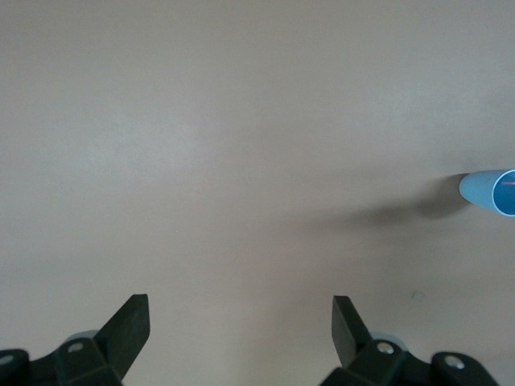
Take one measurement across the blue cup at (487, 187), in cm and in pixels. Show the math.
Real size ≈ 7.0 cm
Opposite edges: (487, 170), (487, 208)
Apparent size = 208 − 170 = 38 px
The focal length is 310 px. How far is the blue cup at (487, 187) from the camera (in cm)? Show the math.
Depth = focal length × real size / apparent size = 310 × 7.0 / 38 = 57.1 cm
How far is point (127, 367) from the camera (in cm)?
12.6
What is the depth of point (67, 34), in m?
0.561
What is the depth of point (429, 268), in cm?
63.4
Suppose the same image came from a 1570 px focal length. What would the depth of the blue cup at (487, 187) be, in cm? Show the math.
Depth = focal length × real size / apparent size = 1570 × 7.0 / 38 = 289.2 cm
